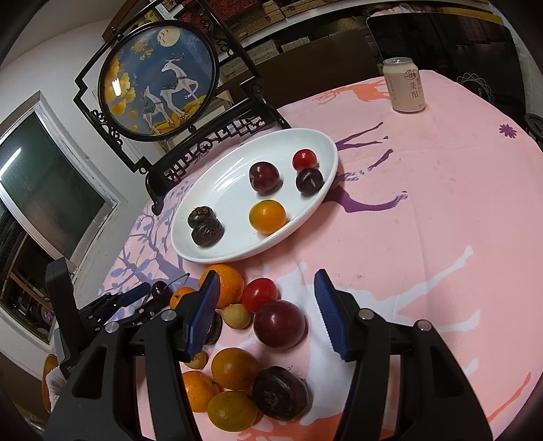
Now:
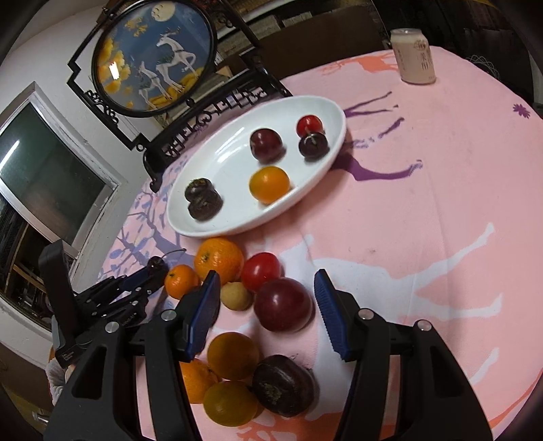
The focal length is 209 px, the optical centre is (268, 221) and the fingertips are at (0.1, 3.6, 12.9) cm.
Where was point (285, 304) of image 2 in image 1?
[281, 323]
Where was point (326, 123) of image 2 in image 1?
[320, 156]
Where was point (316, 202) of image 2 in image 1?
[310, 232]
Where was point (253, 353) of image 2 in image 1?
[252, 366]
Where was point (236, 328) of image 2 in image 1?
[237, 344]
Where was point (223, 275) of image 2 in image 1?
[226, 298]
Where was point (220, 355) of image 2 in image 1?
[223, 367]
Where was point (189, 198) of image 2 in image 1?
[192, 225]
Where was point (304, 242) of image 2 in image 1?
[299, 269]
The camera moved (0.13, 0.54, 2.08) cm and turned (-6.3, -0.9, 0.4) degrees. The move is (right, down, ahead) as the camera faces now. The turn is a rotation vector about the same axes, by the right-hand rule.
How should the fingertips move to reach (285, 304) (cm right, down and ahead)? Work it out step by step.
Match in image 1: (281, 323)
Lens distortion: small
Without the rotation = (281, 323) rotated by (6.3, 0.9, -0.4) degrees = (284, 296)
Shift in y = 296 − 304 = -8 px, too small to triangulate
Depth ≈ 11.5 cm
Right of the camera ≈ 1.0 cm
Down from the camera ≈ 4.9 cm
Offset = (right, down, depth) − fingertips = (1.0, 4.9, 11.5) − (0.1, 3.6, 12.9) = (0.9, 1.3, -1.4) cm
Would the fingertips close on that exact spot? yes
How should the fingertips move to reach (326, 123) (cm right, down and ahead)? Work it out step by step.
Match in image 1: (320, 156)
Lens distortion: too large to triangulate
Depth ≈ 22.7 cm
Right of the camera ≈ 7.0 cm
Down from the camera ≈ -11.9 cm
Offset = (right, down, depth) − fingertips = (7.0, -11.9, 22.7) − (0.1, 3.6, 12.9) = (6.9, -15.5, 9.8) cm
Would the fingertips close on that exact spot? no
